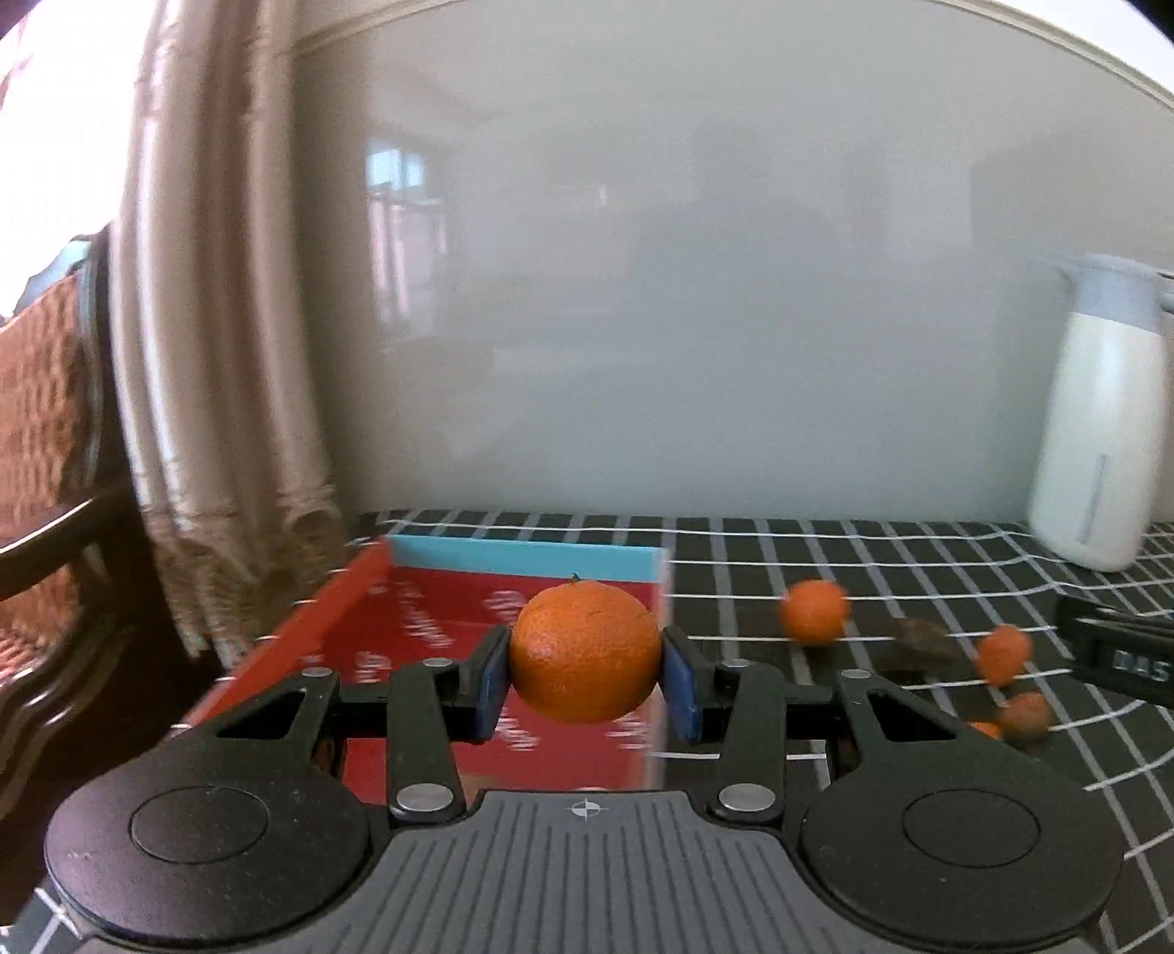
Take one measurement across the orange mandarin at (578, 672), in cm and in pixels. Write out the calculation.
Physical span ~ 3.5 cm
Endpoints: (565, 723), (603, 582)
Span in the image = sqrt((603 - 565)**2 + (723 - 582)**2) = 146 px
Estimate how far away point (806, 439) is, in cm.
45.4
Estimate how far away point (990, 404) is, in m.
0.41
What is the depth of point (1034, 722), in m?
0.18
